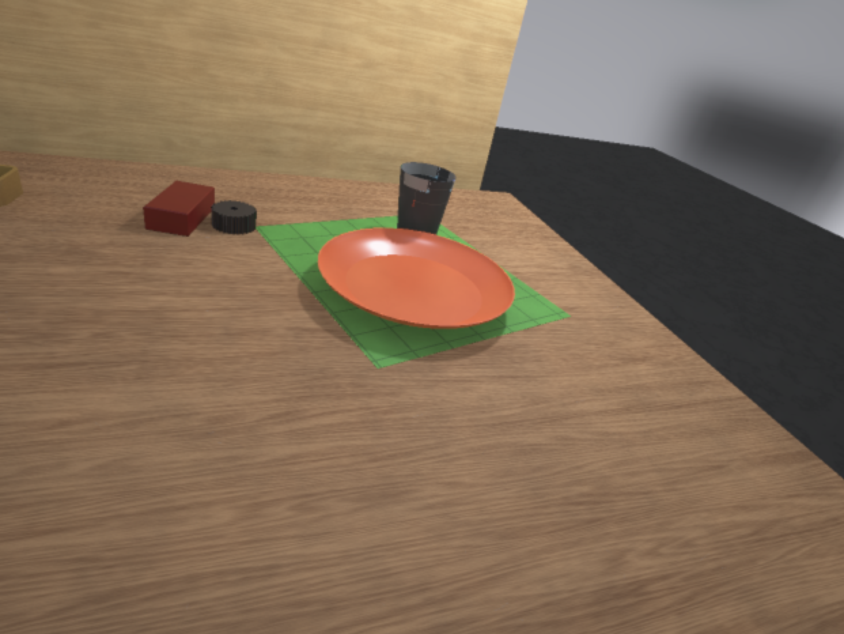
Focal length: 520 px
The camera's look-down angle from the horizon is 31°.
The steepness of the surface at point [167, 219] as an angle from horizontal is 90°.
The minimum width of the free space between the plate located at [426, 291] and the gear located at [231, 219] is 0.109 meters.
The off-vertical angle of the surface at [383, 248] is 64°.
